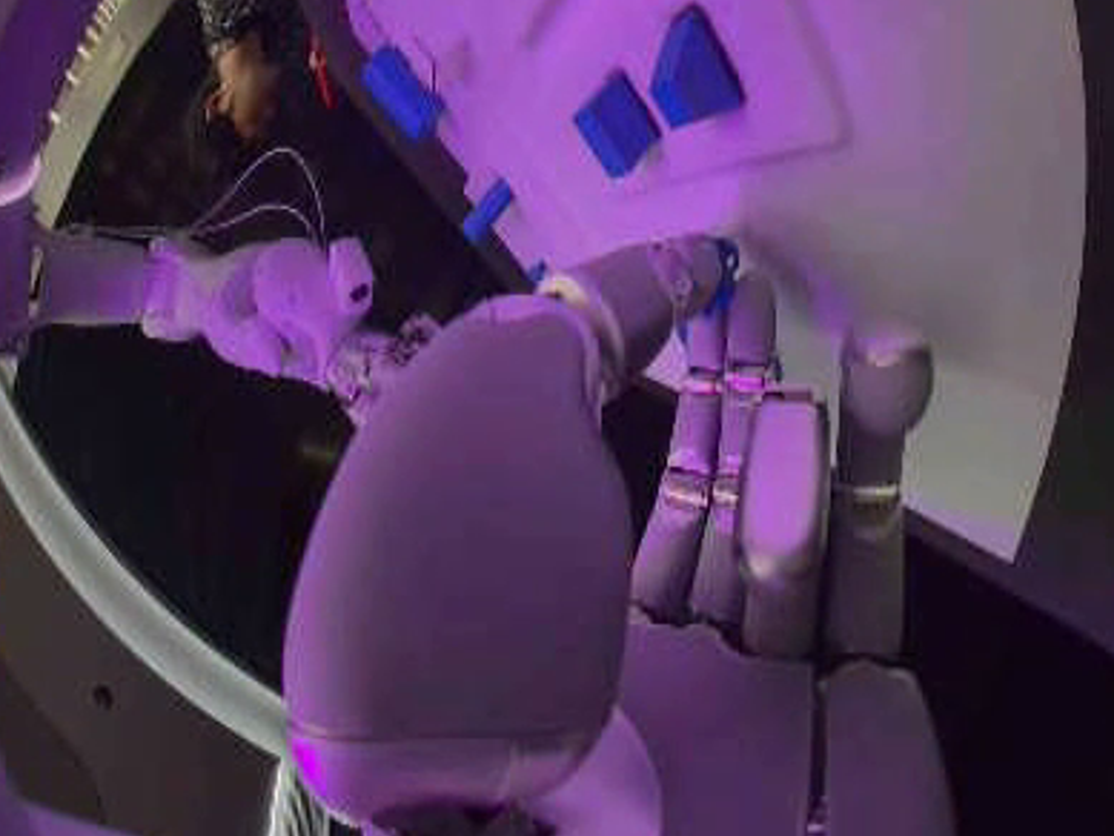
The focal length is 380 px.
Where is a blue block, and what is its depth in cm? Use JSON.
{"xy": [694, 78], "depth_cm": 7.5}
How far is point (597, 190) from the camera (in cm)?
17.7
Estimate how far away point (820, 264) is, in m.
0.108
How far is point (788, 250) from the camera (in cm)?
11.5
